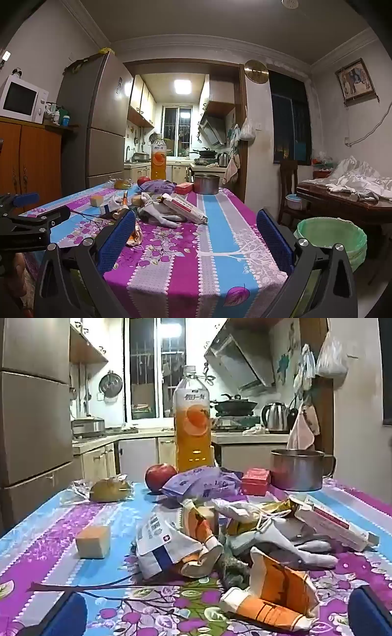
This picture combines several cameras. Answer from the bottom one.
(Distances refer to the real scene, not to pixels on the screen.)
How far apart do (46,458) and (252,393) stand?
218.7 cm

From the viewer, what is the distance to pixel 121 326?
3438 millimetres

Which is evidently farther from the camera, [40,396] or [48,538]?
[40,396]

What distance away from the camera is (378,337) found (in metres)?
1.526

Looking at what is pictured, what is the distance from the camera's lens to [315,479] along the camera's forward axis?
73.1cm

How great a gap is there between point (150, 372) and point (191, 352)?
0.552 m

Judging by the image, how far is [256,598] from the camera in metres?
0.271

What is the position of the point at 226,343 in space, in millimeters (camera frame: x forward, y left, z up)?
(2531, -245, 1154)

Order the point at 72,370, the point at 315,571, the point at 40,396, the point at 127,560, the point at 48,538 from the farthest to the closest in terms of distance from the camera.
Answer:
the point at 72,370 → the point at 40,396 → the point at 48,538 → the point at 127,560 → the point at 315,571

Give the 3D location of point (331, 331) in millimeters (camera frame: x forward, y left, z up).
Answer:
(1486, -722, 818)

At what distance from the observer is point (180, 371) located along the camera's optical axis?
3730 millimetres

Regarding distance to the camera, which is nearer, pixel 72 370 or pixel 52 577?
pixel 52 577

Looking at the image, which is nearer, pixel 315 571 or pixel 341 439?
pixel 315 571

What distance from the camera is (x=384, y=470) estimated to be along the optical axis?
1.655 m

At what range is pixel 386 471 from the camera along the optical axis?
5.441 ft

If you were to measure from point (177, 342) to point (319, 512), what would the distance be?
3716 mm

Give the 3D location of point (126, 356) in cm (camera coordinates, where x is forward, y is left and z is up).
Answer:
(356.3, 85.2, 145.5)

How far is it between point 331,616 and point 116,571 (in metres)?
0.252

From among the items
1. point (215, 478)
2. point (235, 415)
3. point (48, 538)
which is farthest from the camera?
point (235, 415)

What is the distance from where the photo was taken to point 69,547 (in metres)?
0.447

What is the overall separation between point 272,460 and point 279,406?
134.9 cm

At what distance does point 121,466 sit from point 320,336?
2.326 meters

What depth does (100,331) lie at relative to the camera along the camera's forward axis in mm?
2903
